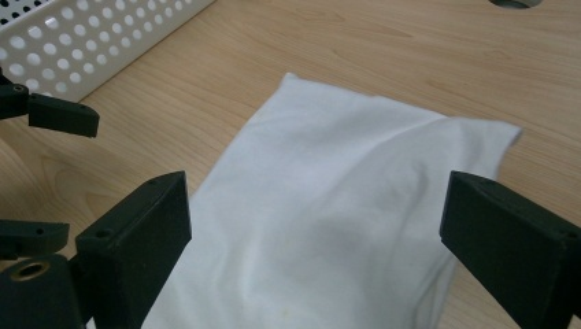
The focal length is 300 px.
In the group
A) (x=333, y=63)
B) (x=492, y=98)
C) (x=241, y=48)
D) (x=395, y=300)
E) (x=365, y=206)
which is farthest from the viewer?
(x=241, y=48)

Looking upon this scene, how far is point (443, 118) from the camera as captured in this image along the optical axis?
20.3cm

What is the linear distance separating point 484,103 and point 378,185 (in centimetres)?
11.6

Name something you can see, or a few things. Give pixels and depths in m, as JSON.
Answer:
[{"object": "holed wall", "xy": [89, 41], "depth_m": 0.272}, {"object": "fabric", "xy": [329, 199], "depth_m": 0.197}]

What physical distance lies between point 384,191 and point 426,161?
3.3cm

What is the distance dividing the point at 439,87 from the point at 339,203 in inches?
5.34

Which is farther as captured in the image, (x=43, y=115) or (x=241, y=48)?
(x=241, y=48)

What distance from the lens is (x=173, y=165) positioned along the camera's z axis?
23.2 centimetres

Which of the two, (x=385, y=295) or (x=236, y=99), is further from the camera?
(x=236, y=99)

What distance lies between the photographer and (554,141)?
0.201 metres

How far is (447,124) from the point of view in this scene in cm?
19.5

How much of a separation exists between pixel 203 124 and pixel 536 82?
269mm

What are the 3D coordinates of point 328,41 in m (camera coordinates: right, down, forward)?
(0.039, -0.122, 0.295)

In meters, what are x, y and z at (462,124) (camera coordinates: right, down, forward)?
(0.113, -0.027, 0.193)

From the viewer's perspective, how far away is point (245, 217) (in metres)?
0.199

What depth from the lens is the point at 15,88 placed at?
0.630 feet

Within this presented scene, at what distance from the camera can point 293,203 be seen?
7.90 inches

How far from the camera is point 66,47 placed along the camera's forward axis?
0.853ft
